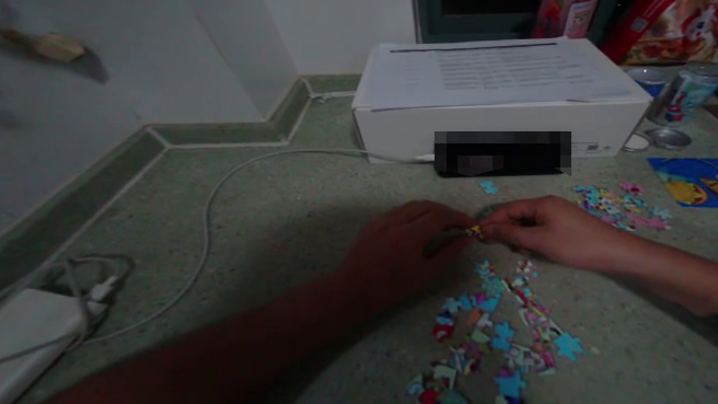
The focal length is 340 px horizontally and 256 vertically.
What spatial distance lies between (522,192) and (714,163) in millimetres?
271

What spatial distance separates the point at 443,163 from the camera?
1.353 ft

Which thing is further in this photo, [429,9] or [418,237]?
[429,9]

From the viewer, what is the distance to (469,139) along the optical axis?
39.2 centimetres

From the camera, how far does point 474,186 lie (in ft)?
1.361

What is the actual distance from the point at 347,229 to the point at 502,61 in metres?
0.349

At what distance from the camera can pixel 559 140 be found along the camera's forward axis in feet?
1.188

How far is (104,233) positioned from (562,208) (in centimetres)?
50.4

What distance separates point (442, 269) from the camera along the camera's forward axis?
0.327 meters

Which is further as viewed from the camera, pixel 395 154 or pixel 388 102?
pixel 395 154

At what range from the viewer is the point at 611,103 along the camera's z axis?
30.9cm

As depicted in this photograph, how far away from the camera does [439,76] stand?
0.392 m

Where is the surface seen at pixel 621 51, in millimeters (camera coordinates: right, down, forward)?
(458, -340, 459)

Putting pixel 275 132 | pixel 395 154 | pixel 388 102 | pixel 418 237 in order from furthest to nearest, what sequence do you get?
1. pixel 275 132
2. pixel 395 154
3. pixel 388 102
4. pixel 418 237

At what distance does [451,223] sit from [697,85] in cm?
43.2

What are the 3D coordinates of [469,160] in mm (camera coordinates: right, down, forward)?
(171, -81, 511)

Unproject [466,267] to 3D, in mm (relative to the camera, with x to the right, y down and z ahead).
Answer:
(105, 84, 344)

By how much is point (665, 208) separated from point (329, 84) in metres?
0.589

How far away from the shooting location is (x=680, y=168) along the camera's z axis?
1.191ft

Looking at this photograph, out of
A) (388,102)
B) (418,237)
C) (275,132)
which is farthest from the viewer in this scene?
(275,132)

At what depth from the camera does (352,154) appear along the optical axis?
1.641ft

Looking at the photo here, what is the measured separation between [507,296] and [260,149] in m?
0.429

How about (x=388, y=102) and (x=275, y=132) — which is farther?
(x=275, y=132)
